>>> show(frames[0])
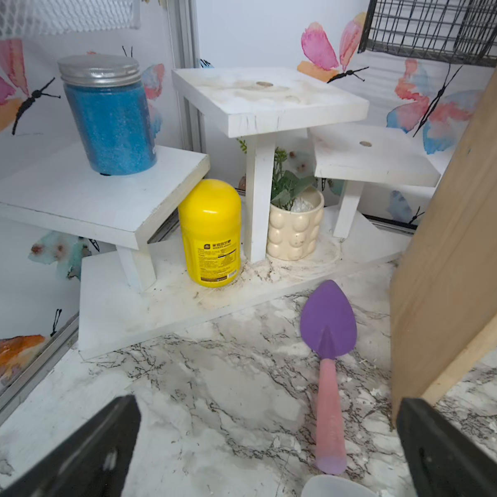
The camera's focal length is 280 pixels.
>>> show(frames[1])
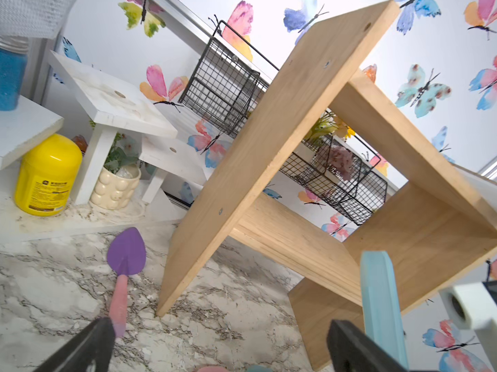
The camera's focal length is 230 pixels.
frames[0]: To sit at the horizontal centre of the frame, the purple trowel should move left.
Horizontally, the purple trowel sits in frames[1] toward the left.
